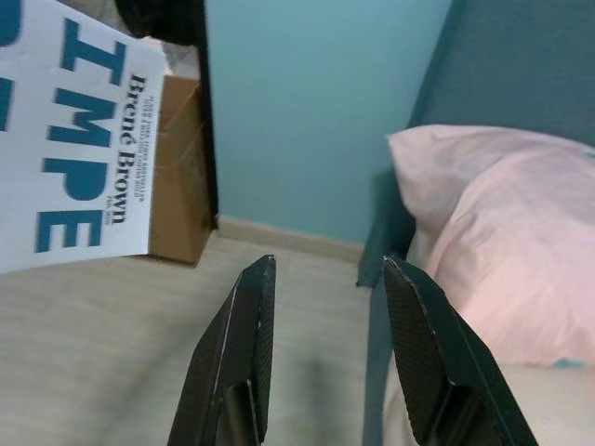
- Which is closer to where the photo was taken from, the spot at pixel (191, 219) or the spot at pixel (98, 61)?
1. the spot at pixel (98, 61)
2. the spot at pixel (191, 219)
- 1
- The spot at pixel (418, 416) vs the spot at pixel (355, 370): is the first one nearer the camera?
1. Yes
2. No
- 1
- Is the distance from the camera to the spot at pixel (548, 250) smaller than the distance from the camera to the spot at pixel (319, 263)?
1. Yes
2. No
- 1
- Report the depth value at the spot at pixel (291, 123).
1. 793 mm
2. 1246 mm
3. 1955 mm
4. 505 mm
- 1
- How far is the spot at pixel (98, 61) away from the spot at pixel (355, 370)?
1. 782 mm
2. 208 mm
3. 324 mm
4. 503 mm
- 1
